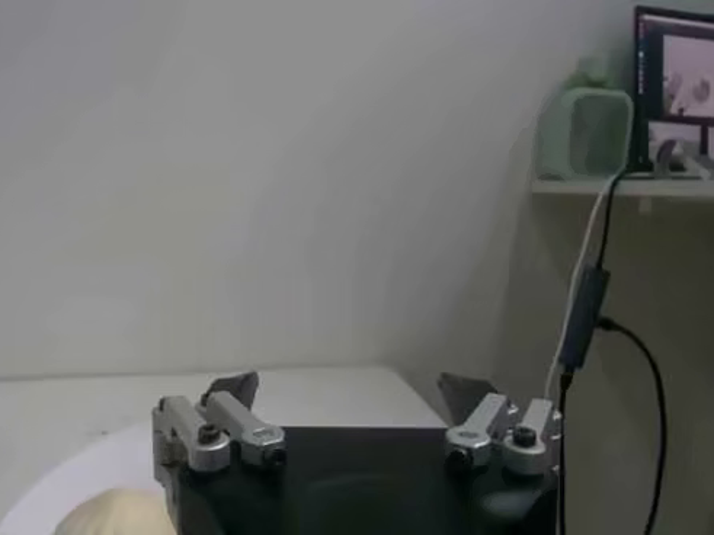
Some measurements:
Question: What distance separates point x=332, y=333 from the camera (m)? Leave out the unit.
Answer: 0.687

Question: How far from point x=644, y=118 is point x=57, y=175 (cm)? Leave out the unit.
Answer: 80.1

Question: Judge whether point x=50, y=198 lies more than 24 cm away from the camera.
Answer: yes

